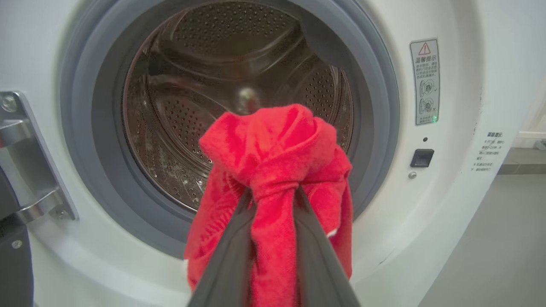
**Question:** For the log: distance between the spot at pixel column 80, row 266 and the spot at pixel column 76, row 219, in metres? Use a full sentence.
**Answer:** Taking depth into account, the spot at pixel column 80, row 266 and the spot at pixel column 76, row 219 are 0.065 meters apart.

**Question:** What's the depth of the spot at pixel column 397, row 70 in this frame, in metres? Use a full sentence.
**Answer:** The spot at pixel column 397, row 70 sits 0.190 meters from the camera.

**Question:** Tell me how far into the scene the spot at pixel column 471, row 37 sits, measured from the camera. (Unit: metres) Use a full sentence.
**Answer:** The distance between the lens and the spot at pixel column 471, row 37 is 0.168 meters.

